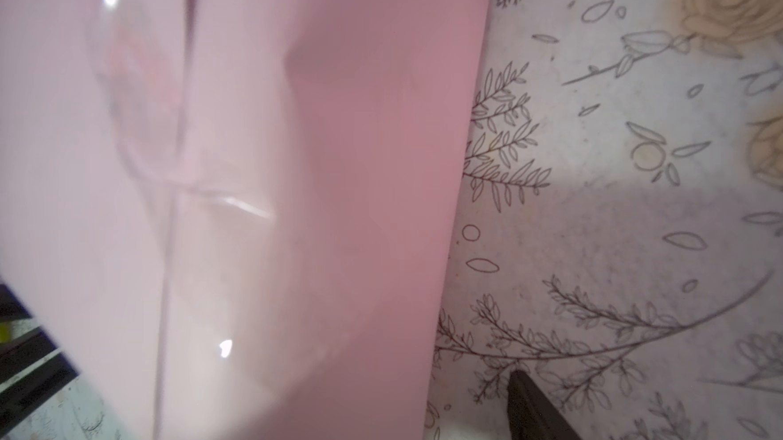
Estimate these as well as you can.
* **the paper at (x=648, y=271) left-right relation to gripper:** Right.
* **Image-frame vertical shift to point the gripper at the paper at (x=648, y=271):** Up.
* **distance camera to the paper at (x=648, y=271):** 8 cm.
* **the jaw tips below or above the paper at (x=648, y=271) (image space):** Below.
